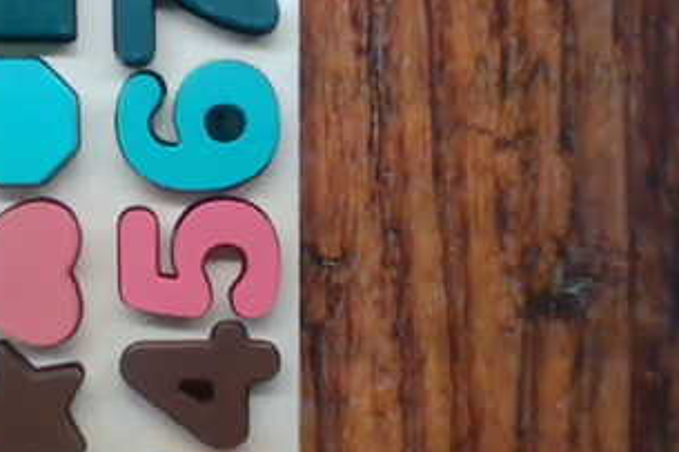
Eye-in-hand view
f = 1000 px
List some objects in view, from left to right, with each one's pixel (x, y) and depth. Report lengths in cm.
1. pink number five: [205, 228], 28.7 cm
2. turquoise number six: [225, 114], 28.8 cm

